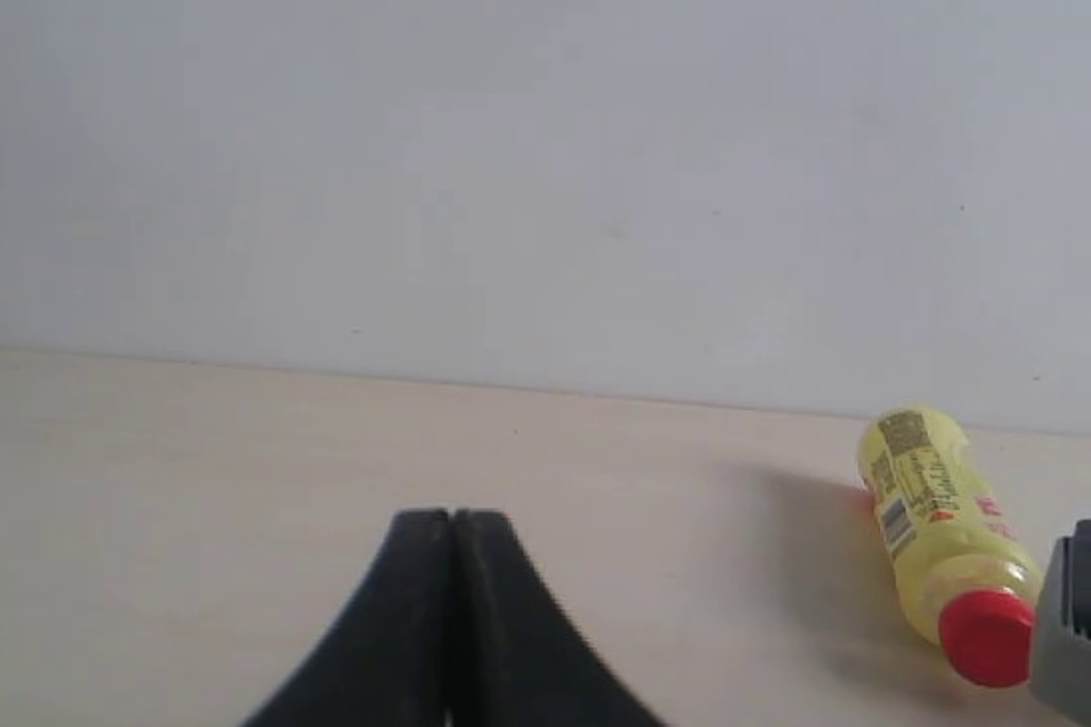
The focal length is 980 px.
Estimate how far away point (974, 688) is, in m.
0.458
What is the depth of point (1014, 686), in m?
0.461
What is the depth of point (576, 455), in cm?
63.1
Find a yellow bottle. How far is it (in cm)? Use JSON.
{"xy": [930, 524], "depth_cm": 48.7}
